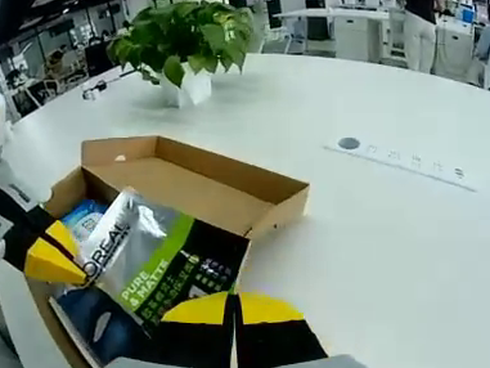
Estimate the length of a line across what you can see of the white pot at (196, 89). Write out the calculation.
True size ≈ 14.2 cm
Edges: (163, 95), (210, 76)
Apparent size = sqrt((210 - 163)^2 + (95 - 76)^2) = 51 px
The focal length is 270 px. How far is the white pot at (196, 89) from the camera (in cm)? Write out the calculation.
Depth = focal length * true size / apparent size = 270 * 14.2 / 51 = 75.2 cm
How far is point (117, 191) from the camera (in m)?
0.309
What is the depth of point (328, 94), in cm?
64.3
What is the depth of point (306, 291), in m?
0.258
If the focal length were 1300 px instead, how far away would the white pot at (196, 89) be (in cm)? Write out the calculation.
Depth = focal length * true size / apparent size = 1300 * 14.2 / 51 = 362.0 cm
